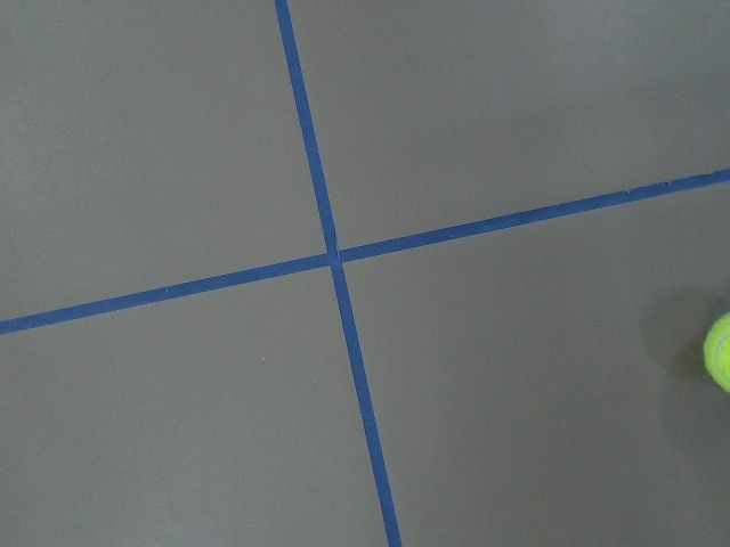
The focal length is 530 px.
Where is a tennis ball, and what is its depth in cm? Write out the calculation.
Pixel: (719, 336)
Endpoints: (716, 320), (716, 382)
Size in pixels = 382 − 320 = 62 px
Actual size ≈ 4.5 cm
Distance from the camera = focal length × actual size ÷ size in pixels = 530 × 4.5 ÷ 62 = 38.5 cm
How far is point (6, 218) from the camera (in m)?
0.412
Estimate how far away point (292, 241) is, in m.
0.413
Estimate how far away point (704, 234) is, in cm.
41.5
